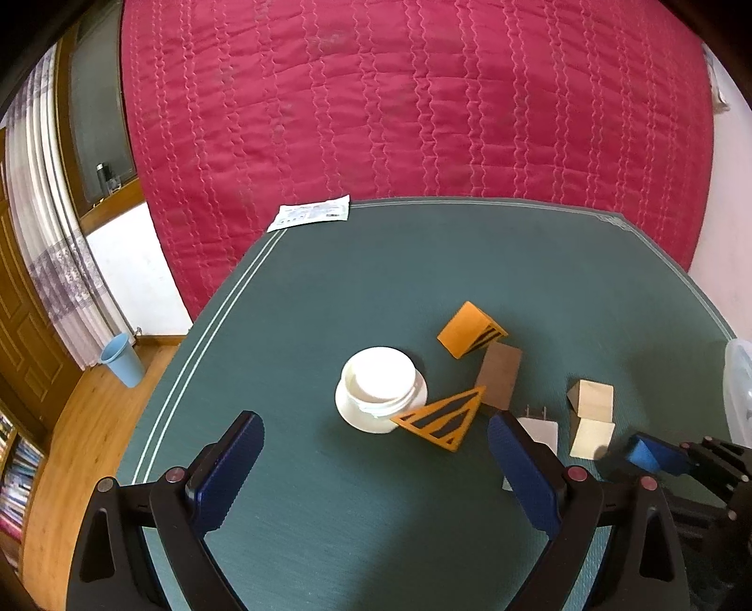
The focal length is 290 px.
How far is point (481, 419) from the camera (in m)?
0.183
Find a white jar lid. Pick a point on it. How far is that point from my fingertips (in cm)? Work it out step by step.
Where the fingertips would meet: pixel (377, 405), depth ≈ 13.1 cm
White jar lid: pixel (381, 393), depth ≈ 18.4 cm
Ahead = object depth − fingertip depth = 18.4 − 13.1 = 5.3 cm
Right of the fingertips ≈ 0.2 cm
Down from the fingertips ≈ 0.6 cm
Straight-line distance = √(ahead² + right² + down²) = √(5.3² + 0.2² + 0.6²) = 5.3 cm
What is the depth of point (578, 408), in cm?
15.3
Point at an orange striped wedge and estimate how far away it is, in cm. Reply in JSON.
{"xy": [444, 419], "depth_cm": 15.3}
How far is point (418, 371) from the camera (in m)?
0.217
